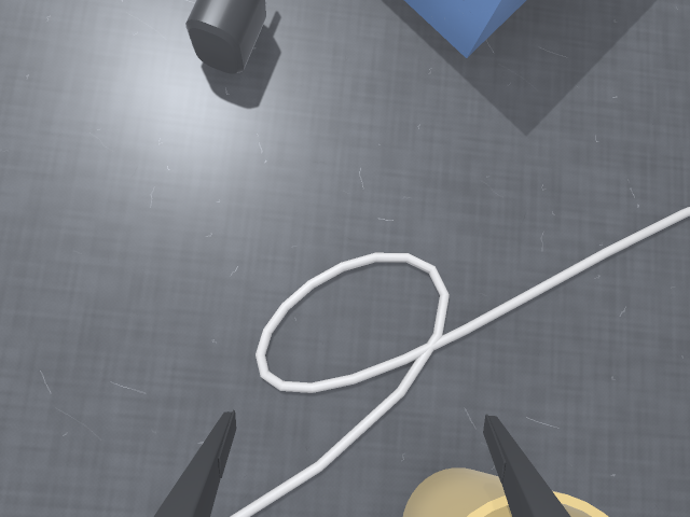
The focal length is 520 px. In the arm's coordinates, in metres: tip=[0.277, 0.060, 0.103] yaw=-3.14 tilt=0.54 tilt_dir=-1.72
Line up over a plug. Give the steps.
Plug: pixel (225, 31)
Spot straight below the gripper: (334, 390)
Offset right in the picture ≈ -0.054 m
Offset up in the picture ≈ 0.156 m
Picture right, in the arm's axes = (cos(yaw), sin(yaw)) = (cos(-3.14), sin(-3.14)) = (-1.000, -0.002)
Picture up, in the arm's axes = (-sin(yaw), cos(yaw)) = (0.002, -1.000)
Move = offset right · picture right + offset up · picture up = -0.054 · (-1.000, -0.002) + 0.156 · (0.002, -1.000) = (0.054, -0.156) m
Goal = tip + move = (0.277, 0.060) + (0.054, -0.156) = (0.331, -0.096) m
Distance to move = √(0.054² + (-0.156)²) = 0.165 m
Lined up before moving (within 0.02 m)? 0.165 ≥ 0.02, so no
